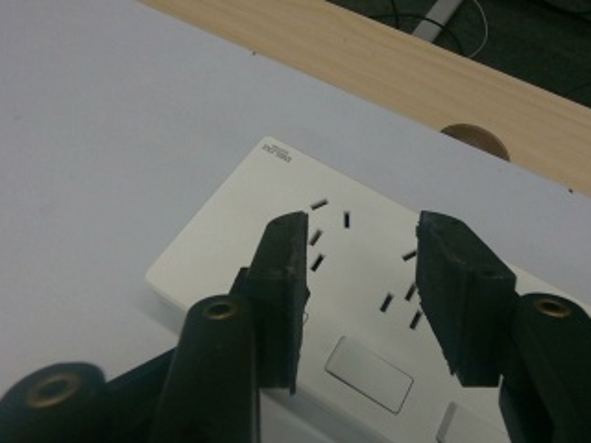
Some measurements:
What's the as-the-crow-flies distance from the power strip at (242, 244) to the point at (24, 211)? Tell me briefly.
Close to 11.4 cm.

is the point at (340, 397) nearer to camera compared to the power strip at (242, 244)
yes

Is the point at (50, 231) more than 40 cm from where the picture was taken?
no

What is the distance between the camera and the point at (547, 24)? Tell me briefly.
Roughly 125.2 cm.

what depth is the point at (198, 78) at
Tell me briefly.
The depth is 24.2 cm.

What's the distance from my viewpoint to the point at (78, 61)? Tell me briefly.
Close to 24.8 cm.

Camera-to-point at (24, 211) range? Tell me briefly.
I'd say 20.1 cm.

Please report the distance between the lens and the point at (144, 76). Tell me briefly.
The camera is 24.3 cm from the point at (144, 76).

